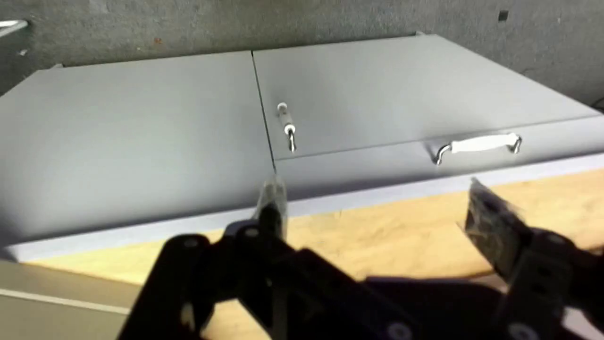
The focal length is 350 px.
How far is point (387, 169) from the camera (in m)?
0.486
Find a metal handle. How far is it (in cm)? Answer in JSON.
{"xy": [483, 143], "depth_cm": 50.2}
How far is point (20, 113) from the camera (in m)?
0.689
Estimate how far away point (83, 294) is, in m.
0.381
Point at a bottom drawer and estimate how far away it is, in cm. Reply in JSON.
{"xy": [370, 168], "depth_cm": 49.0}
